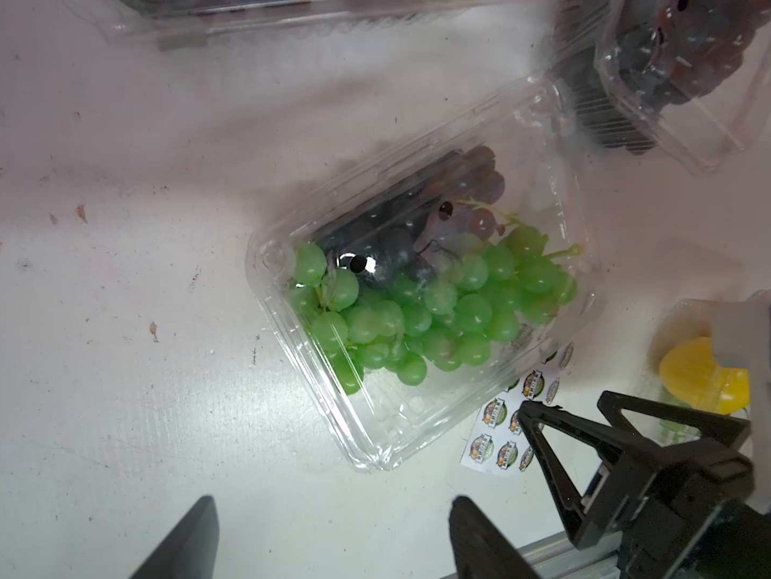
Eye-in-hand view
the green-grape box @ (x=423, y=289) camera depth: 19.1 centimetres.
side offset from the fingertips to the green-grape box @ (x=423, y=289): 4.8 centimetres right.
Vertical fingertip aim correction toward the green-grape box @ (x=423, y=289) (wrist cam): Up.
